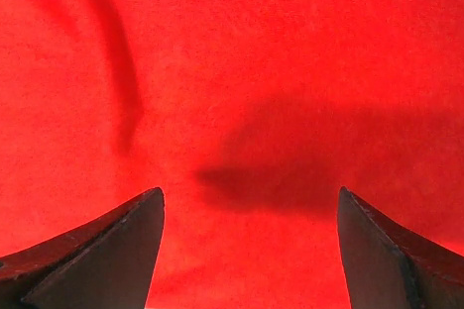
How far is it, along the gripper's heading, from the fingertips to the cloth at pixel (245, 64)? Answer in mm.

34 mm.

